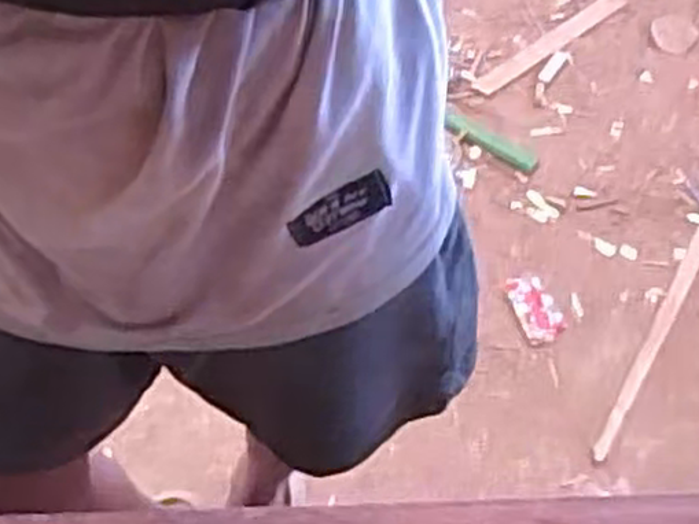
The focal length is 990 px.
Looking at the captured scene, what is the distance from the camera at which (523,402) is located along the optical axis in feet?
4.707

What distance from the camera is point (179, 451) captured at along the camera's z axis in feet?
4.439

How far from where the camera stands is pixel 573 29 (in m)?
1.820

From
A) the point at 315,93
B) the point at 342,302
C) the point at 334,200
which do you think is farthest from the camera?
the point at 342,302

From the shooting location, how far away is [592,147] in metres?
1.666

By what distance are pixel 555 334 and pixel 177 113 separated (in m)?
1.137

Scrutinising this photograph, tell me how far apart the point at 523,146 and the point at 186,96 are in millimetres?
1310

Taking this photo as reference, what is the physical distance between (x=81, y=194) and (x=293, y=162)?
103 mm

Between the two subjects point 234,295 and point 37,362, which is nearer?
point 234,295

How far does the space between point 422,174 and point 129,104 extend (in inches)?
7.53

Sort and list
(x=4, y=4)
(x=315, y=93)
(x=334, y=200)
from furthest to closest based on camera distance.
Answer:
1. (x=334, y=200)
2. (x=315, y=93)
3. (x=4, y=4)

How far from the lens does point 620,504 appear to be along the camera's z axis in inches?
18.27

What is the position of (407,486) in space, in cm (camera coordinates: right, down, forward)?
(7.9, 30.9, 136.5)

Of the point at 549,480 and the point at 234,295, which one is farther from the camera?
the point at 549,480

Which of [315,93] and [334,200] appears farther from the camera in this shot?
[334,200]

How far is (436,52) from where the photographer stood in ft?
1.702

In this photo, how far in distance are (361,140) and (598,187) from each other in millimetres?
1178

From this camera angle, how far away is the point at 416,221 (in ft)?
1.955

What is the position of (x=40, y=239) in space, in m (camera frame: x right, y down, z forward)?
(-0.161, -0.012, 0.524)

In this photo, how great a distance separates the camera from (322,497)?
52.72 inches

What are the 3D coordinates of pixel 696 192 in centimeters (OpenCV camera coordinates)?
(57.3, -11.4, 162.4)

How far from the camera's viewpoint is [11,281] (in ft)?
1.886

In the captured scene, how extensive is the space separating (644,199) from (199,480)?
83.3 cm
